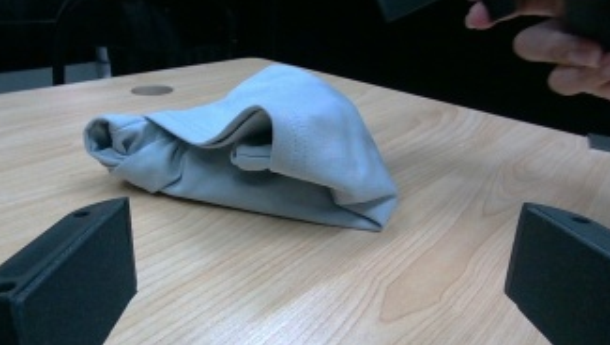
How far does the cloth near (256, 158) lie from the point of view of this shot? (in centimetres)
It's 21.8 cm away.
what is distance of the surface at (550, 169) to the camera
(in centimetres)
Around 33.8 cm.
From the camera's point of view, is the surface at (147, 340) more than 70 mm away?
yes
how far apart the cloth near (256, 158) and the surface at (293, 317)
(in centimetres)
Straight line: 8.6 cm.
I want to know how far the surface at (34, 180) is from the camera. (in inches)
10.3 in, roughly.
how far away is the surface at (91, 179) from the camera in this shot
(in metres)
Around 0.269 m.
